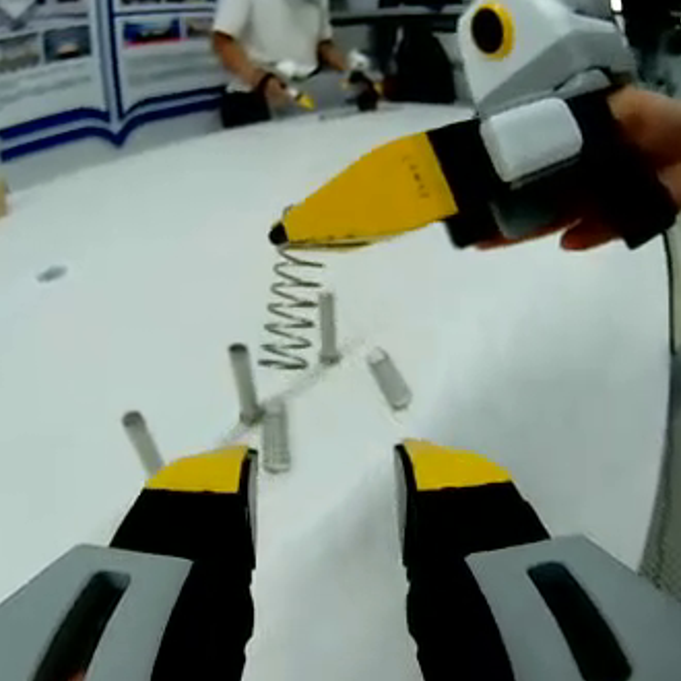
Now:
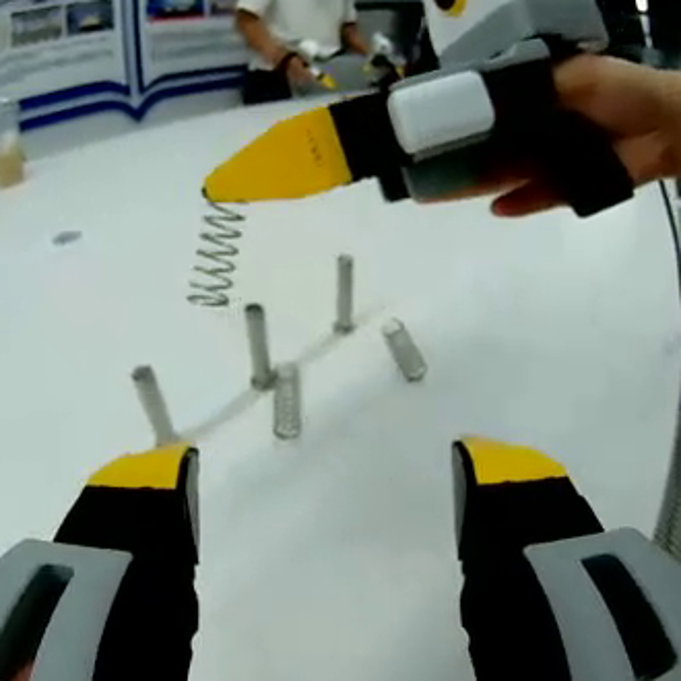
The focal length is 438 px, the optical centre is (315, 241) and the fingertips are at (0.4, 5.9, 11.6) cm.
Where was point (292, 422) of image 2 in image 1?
[282, 456]
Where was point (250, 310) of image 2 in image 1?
[234, 350]
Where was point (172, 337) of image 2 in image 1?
[163, 373]
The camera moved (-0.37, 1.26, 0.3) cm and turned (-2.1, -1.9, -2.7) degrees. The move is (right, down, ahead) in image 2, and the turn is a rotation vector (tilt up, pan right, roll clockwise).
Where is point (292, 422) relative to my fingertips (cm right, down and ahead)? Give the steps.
Same point in image 1: (282, 456)
Lens distortion: too large to triangulate
Depth by eye ~ 23.4 cm
Right of the camera ~ -1.3 cm
Down from the camera ~ 10.2 cm
Offset = (right, down, depth) - fingertips = (-1.3, 10.2, 23.4) - (0.4, 5.9, 11.6) = (-1.7, 4.3, 11.8) cm
Between the fingers? no
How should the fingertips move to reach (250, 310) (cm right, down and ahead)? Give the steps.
Same point in image 1: (234, 350)
Lens distortion: too large to triangulate
Depth by eye ~ 24.1 cm
Right of the camera = (x - centre x) * depth / focal length = (250 - 315) * 24.1 / 438 = -3.6 cm
Down from the camera = (y - centre y) * depth / focal length = (310 - 241) * 24.1 / 438 = 3.8 cm
Offset = (right, down, depth) - fingertips = (-3.6, 3.8, 24.1) - (0.4, 5.9, 11.6) = (-4.0, -2.1, 12.5) cm
Between the fingers? no
